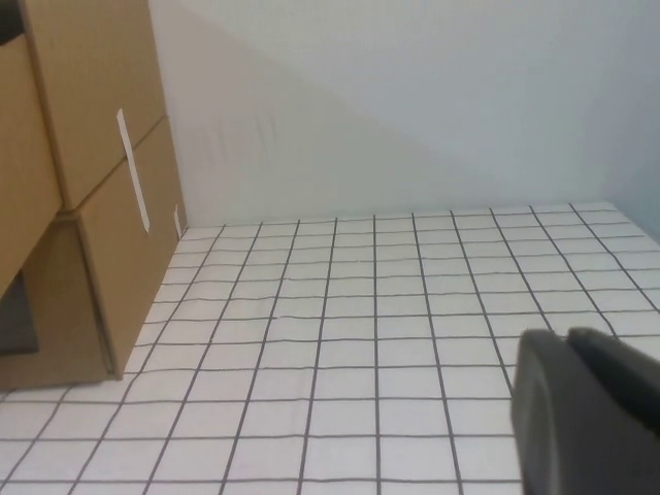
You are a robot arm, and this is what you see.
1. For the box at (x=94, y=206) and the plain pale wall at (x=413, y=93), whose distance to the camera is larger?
the plain pale wall
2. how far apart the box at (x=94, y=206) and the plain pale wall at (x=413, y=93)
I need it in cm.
approx. 40.4 centimeters
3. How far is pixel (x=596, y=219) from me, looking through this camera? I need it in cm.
approx. 72.8 centimeters
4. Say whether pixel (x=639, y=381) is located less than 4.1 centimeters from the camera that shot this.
nope
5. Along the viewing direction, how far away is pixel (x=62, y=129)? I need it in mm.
approx. 424 millimeters
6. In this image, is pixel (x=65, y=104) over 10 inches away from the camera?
yep
